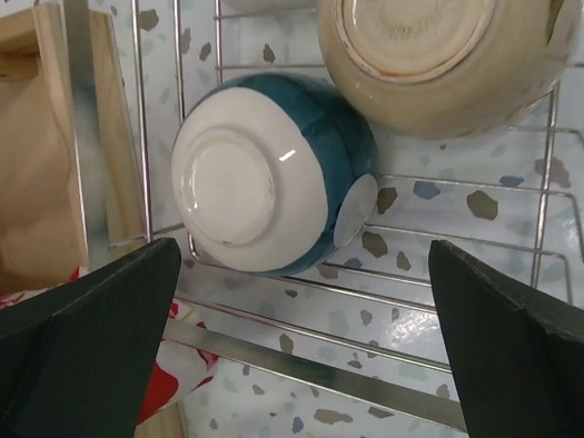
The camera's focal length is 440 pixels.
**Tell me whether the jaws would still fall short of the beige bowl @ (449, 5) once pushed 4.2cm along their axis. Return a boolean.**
true

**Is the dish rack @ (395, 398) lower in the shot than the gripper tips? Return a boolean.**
True.

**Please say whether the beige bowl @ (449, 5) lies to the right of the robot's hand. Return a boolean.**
true

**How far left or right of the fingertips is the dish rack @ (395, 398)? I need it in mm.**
Maybe 35mm to the right.

